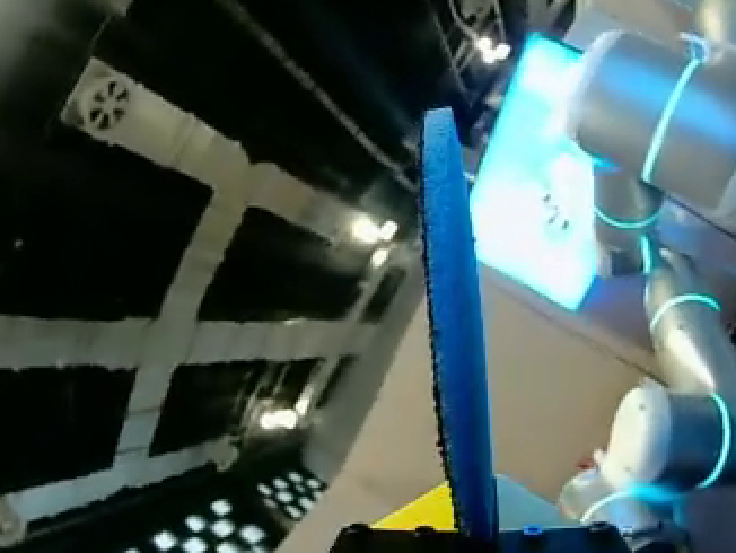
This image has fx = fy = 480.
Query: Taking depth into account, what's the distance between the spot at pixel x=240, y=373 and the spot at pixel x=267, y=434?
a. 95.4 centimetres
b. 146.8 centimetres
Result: b
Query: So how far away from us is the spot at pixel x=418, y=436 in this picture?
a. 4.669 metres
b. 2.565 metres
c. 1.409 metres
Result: b
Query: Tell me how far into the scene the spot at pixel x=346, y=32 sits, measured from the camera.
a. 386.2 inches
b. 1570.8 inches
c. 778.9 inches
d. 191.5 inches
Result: d
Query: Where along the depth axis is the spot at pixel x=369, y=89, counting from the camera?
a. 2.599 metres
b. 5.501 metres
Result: b
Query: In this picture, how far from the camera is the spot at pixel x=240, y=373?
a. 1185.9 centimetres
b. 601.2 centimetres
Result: b
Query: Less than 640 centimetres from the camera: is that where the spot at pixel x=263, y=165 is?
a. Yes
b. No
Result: a
